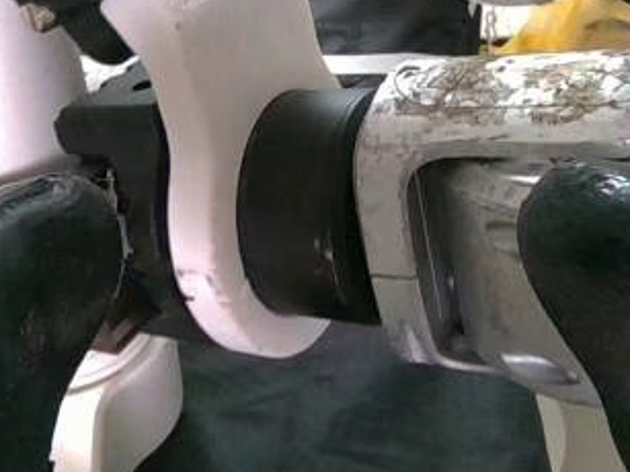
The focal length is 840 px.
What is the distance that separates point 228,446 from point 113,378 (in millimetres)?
53

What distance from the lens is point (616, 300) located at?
84 mm

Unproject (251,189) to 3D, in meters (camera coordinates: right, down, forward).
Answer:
(-0.012, -0.009, 0.157)

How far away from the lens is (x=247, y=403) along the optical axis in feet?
0.962

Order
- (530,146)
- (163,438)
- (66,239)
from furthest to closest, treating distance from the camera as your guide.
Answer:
1. (163,438)
2. (530,146)
3. (66,239)

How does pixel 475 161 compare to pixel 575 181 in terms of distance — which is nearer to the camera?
pixel 575 181

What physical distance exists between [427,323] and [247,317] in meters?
0.037

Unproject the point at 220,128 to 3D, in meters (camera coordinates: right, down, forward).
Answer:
(-0.017, -0.020, 0.152)

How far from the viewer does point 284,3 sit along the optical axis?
0.519 ft

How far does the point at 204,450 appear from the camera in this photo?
0.909 feet

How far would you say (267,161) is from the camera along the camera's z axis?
0.511 ft

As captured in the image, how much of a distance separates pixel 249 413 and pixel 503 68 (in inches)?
6.85

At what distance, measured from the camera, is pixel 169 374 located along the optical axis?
26.9cm

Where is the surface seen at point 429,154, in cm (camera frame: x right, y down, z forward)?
(2.0, -1.4, 14.3)

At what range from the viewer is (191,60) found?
0.465 feet

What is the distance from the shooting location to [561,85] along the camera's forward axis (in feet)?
0.478

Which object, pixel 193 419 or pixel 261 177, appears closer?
pixel 261 177

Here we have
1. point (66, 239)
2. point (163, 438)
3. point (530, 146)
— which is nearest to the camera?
point (66, 239)

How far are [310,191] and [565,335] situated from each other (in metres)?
0.066

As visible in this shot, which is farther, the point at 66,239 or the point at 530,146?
the point at 530,146

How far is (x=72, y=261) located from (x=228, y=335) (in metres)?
0.084

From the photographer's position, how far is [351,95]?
0.516 feet

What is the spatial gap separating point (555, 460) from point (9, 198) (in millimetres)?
225
